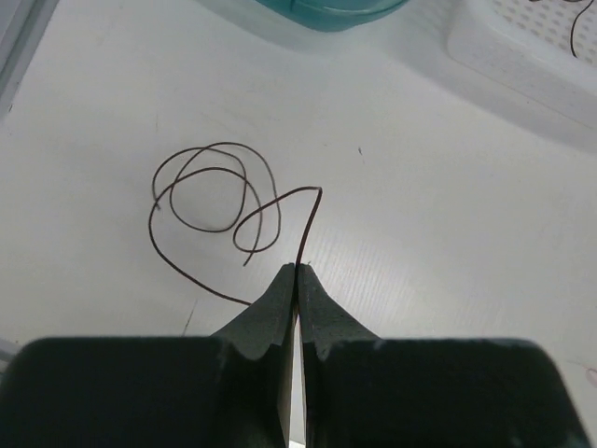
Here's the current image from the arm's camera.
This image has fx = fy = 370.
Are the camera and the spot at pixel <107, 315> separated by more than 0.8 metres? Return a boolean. False
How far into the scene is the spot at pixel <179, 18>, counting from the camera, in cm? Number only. 33.1
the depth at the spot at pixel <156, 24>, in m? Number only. 0.330
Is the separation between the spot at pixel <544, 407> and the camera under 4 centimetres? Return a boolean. True
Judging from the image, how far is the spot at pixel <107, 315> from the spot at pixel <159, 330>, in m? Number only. 0.046
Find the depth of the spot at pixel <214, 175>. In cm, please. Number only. 32.9
